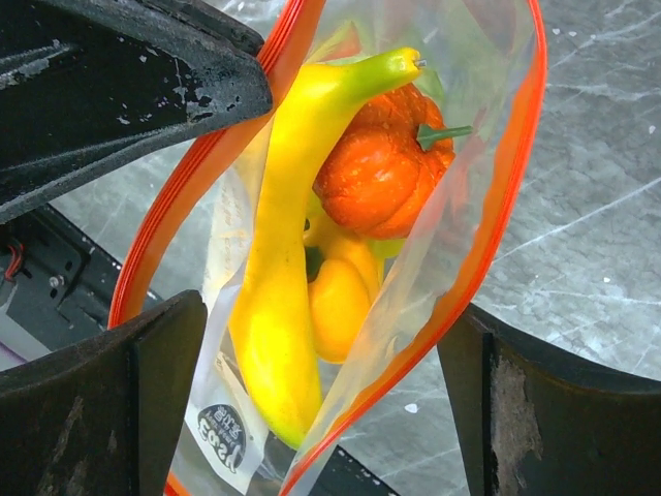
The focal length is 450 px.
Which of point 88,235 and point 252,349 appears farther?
point 88,235

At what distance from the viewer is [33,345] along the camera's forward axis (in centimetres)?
45.3

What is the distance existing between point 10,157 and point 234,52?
55 millimetres

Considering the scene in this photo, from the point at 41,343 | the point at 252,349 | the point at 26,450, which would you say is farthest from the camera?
the point at 41,343

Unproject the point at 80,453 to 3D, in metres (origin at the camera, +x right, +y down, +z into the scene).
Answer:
(-0.044, 0.036, 0.078)

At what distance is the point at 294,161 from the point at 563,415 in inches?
5.27

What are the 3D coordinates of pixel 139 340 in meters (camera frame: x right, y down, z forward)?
(-0.044, 0.022, 0.104)

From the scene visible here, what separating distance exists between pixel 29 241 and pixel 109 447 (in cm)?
41.9

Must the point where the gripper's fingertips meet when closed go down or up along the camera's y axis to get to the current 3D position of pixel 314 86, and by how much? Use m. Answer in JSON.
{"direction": "up", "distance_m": 0.076}

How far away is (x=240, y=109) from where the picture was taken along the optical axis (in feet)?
0.314

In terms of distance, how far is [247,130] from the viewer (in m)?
0.110

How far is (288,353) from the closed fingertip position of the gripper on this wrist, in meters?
0.048

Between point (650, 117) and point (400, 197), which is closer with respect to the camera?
point (400, 197)

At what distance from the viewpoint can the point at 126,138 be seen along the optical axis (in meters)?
0.098

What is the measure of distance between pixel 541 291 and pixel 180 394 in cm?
29.1

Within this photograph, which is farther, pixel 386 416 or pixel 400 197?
pixel 386 416

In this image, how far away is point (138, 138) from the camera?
98 millimetres

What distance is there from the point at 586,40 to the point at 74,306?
18.99 inches

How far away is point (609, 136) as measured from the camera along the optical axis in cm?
30.8

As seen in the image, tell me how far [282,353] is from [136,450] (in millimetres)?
90

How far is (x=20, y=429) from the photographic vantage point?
6.3cm

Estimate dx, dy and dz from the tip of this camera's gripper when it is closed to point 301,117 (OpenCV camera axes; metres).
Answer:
(-0.007, -0.066, 0.017)

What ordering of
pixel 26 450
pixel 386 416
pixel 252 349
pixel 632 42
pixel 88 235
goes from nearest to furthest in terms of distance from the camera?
pixel 26 450 < pixel 252 349 < pixel 632 42 < pixel 386 416 < pixel 88 235

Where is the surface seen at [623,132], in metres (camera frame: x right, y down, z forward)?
(0.203, -0.080, 0.305)

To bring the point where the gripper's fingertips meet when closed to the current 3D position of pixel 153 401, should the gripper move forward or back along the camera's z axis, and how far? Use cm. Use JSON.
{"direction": "back", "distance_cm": 4.2}

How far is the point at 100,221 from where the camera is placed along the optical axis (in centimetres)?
41.4

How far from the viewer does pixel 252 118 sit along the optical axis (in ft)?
0.323
